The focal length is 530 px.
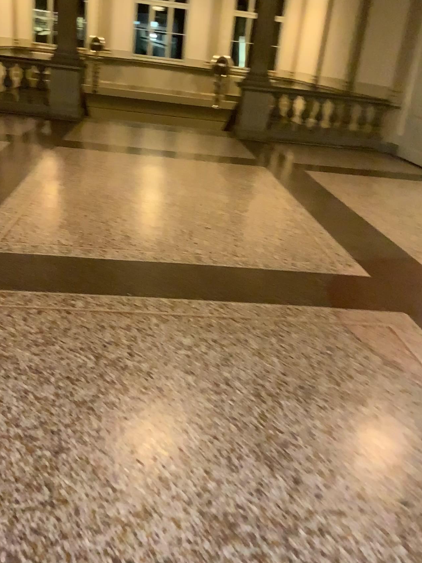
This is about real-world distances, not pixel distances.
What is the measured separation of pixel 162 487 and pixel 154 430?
0.91 feet

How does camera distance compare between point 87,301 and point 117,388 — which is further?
point 87,301

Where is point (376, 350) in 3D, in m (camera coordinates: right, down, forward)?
(0.86, 0.36, 2.75)

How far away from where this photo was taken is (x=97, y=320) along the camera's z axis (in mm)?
2717

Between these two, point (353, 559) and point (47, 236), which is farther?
point (47, 236)

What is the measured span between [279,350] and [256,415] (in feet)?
1.84

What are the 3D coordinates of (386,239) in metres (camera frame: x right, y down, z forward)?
(1.51, -0.37, 4.56)

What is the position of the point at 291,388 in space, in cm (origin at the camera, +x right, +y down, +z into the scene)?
(36, 47, 234)

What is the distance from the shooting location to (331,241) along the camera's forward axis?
438cm

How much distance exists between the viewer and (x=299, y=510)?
172cm

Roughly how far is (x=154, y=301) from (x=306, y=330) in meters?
0.86

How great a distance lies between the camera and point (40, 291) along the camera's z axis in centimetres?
298

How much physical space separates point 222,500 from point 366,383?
104cm

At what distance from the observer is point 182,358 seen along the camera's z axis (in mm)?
2463

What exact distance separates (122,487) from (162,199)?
3461mm

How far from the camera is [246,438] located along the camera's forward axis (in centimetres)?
200

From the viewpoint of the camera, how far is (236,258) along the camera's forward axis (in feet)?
12.0

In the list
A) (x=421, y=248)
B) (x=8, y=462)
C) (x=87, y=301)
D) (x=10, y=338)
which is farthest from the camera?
(x=421, y=248)

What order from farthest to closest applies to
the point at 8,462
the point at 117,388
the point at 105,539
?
the point at 117,388 → the point at 8,462 → the point at 105,539

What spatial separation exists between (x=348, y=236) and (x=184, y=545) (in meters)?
3.47

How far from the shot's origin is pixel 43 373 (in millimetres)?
2236

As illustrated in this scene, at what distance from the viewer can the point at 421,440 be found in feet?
6.98

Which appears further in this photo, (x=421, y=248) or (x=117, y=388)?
(x=421, y=248)
